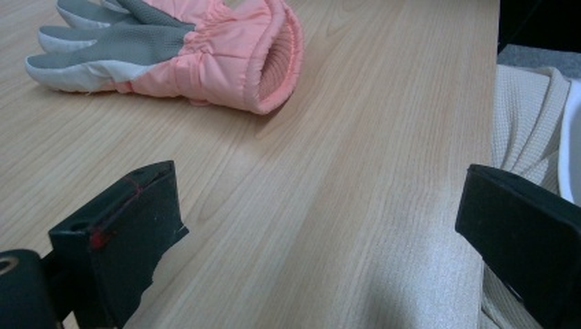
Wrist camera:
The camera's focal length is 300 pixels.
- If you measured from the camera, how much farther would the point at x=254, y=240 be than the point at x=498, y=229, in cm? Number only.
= 6.5
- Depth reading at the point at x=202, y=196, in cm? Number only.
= 15.7
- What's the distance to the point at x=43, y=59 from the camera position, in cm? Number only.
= 21.1
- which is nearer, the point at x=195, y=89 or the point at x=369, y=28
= point at x=195, y=89
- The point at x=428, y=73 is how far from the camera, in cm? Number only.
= 21.1
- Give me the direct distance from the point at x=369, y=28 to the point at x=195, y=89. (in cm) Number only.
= 16.1
